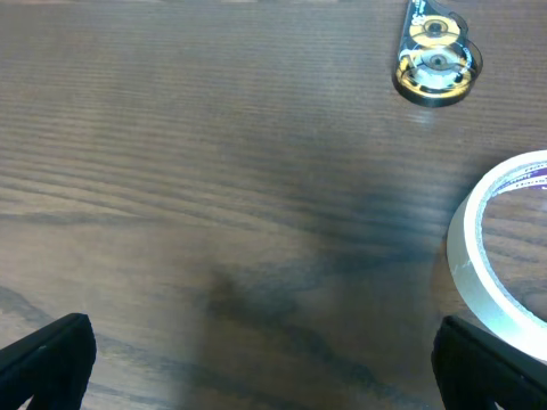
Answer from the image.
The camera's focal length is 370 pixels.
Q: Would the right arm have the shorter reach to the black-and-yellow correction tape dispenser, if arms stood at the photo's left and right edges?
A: yes
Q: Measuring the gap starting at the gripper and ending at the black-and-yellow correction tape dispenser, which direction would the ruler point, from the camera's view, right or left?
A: right
